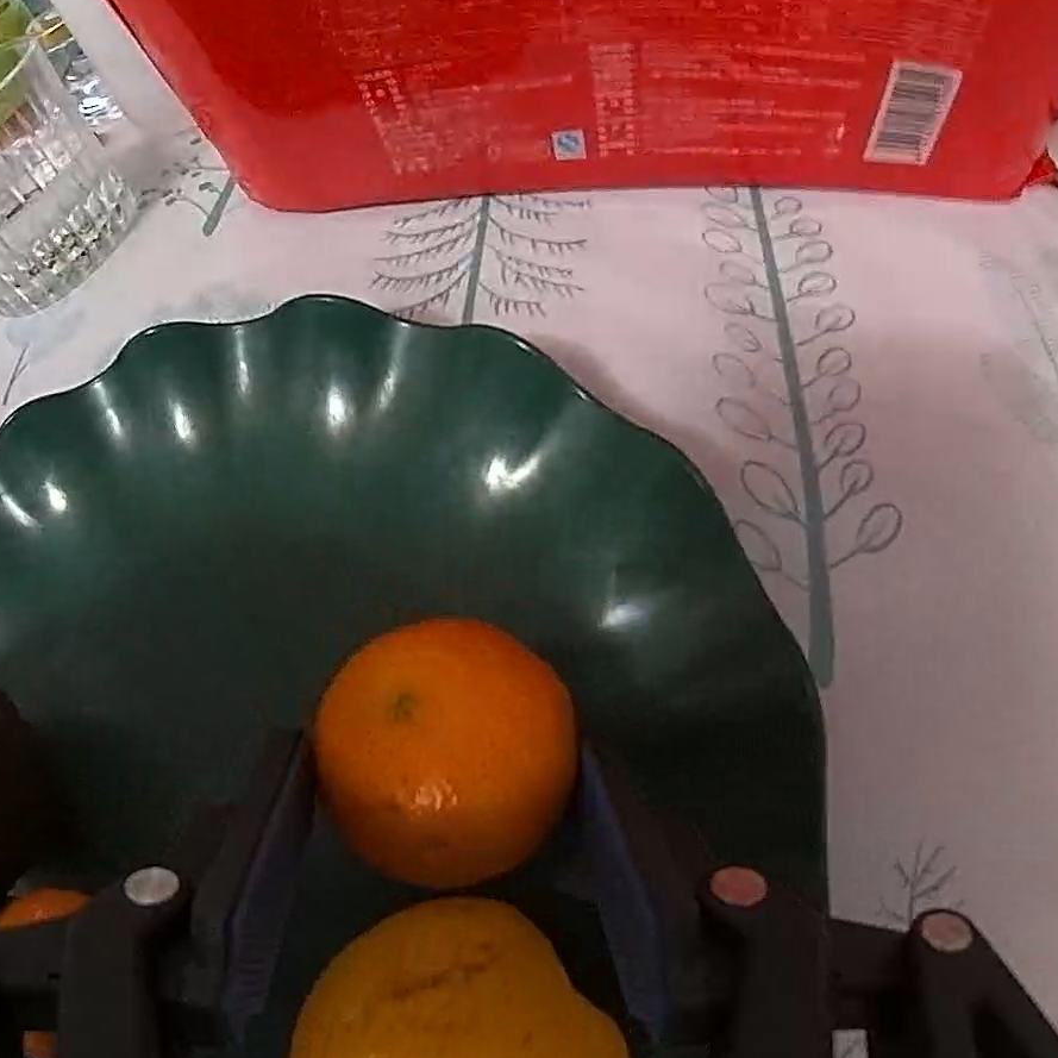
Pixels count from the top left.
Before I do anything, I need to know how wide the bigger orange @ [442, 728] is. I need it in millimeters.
About 41 millimeters.
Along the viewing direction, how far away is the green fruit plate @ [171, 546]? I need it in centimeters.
About 17.2 centimeters.
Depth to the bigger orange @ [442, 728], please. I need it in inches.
About 4.2 inches.
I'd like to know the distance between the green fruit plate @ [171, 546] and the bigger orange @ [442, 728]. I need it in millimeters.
About 97 millimeters.
